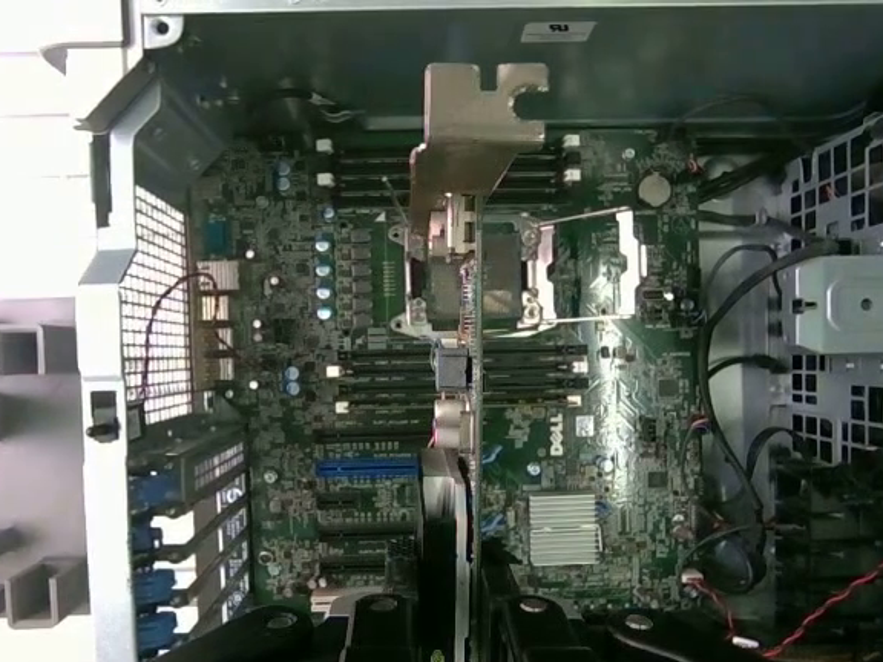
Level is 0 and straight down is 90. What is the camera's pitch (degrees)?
86
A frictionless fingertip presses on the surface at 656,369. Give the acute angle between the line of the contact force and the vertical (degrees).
1
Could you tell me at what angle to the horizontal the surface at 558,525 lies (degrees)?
2
